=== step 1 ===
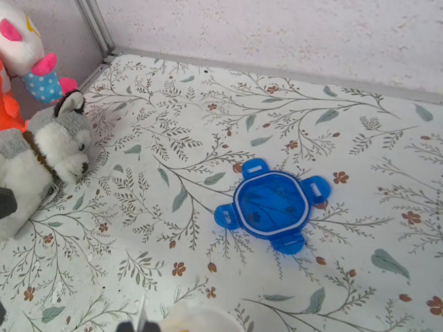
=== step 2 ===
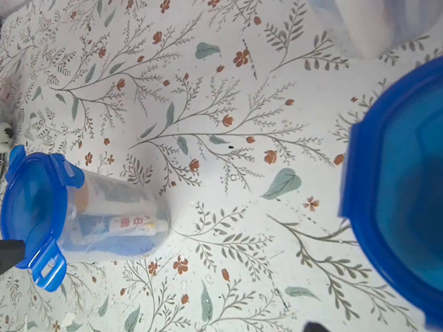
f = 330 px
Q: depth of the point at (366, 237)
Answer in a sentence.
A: The distance between the lens and the point at (366, 237) is 13.4 cm.
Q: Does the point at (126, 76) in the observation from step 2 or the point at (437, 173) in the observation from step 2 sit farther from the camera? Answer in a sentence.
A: Of the two, the point at (126, 76) in the observation from step 2 and the point at (437, 173) in the observation from step 2, the farther is the point at (126, 76) in the observation from step 2.
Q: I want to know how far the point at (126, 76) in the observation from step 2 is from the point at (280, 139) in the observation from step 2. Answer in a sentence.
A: The actual distance between the point at (126, 76) in the observation from step 2 and the point at (280, 139) in the observation from step 2 is close to 22.4 cm.
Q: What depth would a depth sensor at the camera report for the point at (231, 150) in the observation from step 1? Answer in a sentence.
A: The camera depth at the point at (231, 150) in the observation from step 1 is 48.9 cm.
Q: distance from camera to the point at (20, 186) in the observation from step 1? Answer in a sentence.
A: The point at (20, 186) in the observation from step 1 sits 43.9 cm from the camera.
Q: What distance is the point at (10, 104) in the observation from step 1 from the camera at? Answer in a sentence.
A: The range from the camera to the point at (10, 104) in the observation from step 1 is 52.1 cm.
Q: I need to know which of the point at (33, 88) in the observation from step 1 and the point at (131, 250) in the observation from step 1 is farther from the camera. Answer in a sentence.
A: Of the point at (33, 88) in the observation from step 1 and the point at (131, 250) in the observation from step 1, the more remote from the camera is the point at (33, 88) in the observation from step 1.
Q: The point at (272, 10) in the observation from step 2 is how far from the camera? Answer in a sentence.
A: The camera is separated from the point at (272, 10) in the observation from step 2 by 33.9 cm.
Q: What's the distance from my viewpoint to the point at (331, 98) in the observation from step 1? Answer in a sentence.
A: Relative to the camera, the point at (331, 98) in the observation from step 1 sits at a depth of 51.3 cm.
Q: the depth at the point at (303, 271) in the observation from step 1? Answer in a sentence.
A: The point at (303, 271) in the observation from step 1 lies at roughly 37.7 cm from the camera.
